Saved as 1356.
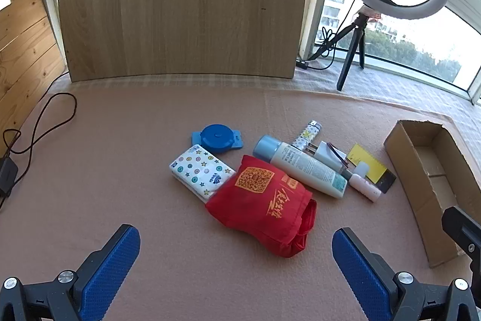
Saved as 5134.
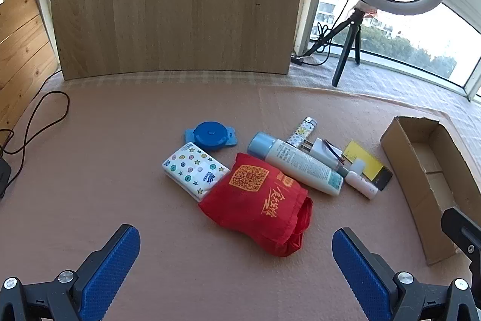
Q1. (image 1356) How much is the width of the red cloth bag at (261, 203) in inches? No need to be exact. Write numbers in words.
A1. five inches

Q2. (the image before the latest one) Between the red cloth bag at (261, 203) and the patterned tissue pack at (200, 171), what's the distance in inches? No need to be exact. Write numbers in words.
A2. four inches

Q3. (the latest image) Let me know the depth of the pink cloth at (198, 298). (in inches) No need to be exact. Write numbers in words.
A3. nine inches

